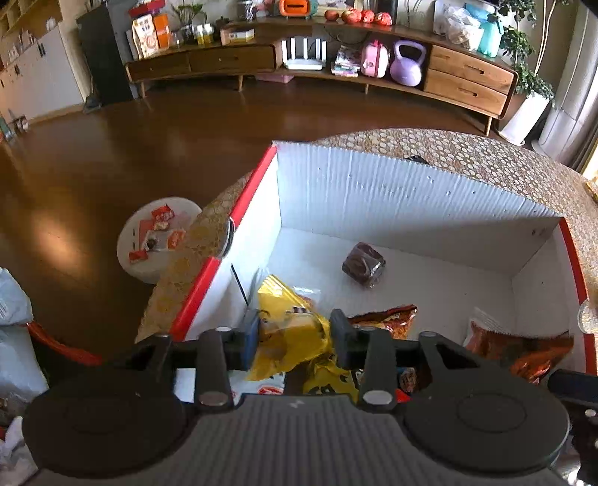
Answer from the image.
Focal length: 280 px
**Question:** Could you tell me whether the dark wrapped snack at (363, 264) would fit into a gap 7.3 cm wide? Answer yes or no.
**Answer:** yes

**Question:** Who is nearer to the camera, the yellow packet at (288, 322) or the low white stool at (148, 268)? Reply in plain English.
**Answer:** For the yellow packet at (288, 322) versus the low white stool at (148, 268), closer to the camera is the yellow packet.

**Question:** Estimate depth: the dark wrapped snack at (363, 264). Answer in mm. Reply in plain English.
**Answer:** Looking through the camera, the dark wrapped snack at (363, 264) is about 241 mm away.

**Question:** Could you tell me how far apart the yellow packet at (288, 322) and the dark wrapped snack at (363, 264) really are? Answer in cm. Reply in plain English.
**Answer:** The estimated distance from the dark wrapped snack at (363, 264) to the yellow packet at (288, 322) is 12.1 cm.

